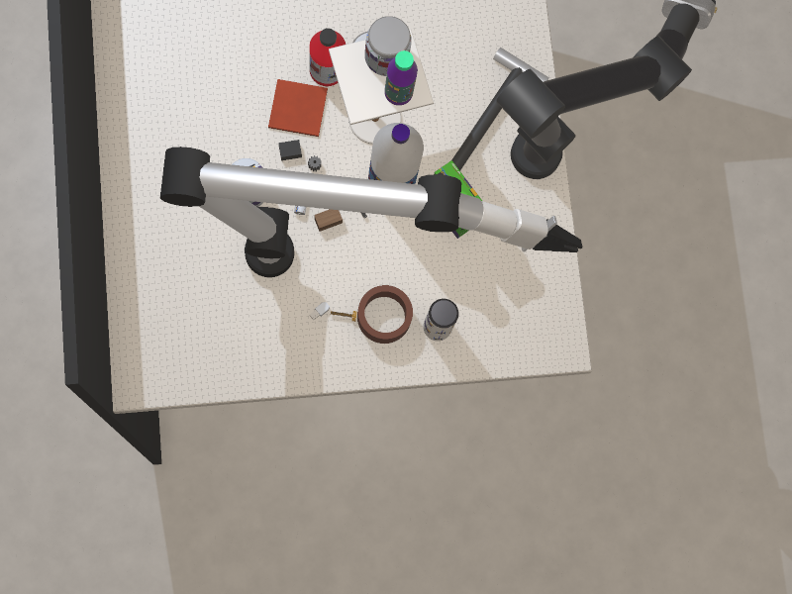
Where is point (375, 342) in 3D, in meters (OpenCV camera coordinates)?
(-0.037, 0.082, 2.640)

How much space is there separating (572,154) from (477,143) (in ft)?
3.266

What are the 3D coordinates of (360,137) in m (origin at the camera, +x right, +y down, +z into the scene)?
(-0.066, -0.301, 2.715)

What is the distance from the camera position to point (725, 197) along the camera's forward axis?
3.663m

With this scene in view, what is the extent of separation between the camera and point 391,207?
2246mm

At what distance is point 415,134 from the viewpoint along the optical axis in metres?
2.464

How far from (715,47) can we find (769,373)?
863 millimetres

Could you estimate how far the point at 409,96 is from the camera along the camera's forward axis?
2.470 metres

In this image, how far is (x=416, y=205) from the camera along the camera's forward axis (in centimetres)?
224.9

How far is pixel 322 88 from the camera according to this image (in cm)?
273.1

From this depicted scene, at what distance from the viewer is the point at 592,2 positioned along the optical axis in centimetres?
375.3

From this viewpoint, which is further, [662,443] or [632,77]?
[662,443]

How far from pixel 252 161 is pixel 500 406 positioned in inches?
46.18

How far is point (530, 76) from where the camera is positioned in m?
2.203

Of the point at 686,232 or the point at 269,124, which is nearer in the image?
the point at 269,124

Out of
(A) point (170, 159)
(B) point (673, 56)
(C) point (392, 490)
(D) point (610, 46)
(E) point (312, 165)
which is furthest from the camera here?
(D) point (610, 46)

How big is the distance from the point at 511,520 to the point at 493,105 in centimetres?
116.3
